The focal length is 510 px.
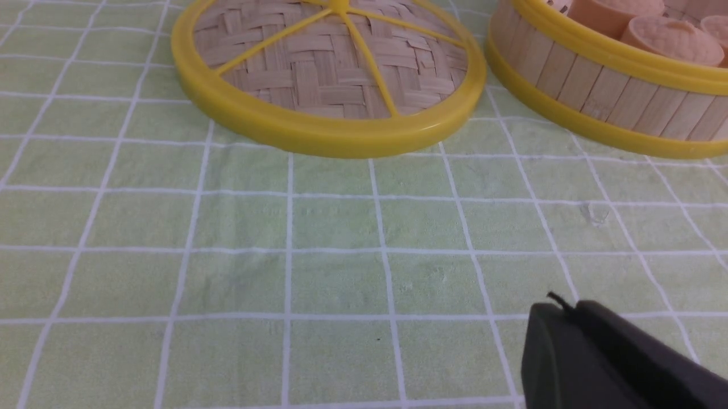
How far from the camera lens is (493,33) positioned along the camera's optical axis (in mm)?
402

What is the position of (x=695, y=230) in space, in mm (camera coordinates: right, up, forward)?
(194, -11, 304)

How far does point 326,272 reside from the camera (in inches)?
9.74

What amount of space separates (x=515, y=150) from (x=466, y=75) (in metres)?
0.066

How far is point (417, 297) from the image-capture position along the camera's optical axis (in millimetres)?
245

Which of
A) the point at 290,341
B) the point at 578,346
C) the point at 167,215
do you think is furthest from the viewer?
the point at 167,215

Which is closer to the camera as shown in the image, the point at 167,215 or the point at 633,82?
the point at 167,215

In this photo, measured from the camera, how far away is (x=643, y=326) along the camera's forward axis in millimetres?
250

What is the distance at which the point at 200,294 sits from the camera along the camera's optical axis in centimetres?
23.0

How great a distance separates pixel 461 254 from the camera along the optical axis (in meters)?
0.267

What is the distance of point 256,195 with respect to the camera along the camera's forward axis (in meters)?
0.277

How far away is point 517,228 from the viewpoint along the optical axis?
0.285m

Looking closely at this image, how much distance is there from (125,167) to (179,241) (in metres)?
0.062

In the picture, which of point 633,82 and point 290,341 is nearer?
point 290,341

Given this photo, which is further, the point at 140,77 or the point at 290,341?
the point at 140,77

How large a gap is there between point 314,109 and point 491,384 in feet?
0.586

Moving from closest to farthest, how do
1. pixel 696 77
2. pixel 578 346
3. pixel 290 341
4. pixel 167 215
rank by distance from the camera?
pixel 578 346 < pixel 290 341 < pixel 167 215 < pixel 696 77

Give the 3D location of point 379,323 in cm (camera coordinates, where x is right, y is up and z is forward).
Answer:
(0.6, -5.1, 23.2)

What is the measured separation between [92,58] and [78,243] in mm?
161

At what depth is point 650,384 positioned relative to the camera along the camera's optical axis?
0.282 feet

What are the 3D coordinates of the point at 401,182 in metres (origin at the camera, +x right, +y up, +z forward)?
(0.021, 0.017, 0.299)

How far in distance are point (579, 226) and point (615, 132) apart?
9.1cm

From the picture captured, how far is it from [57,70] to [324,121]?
178 mm
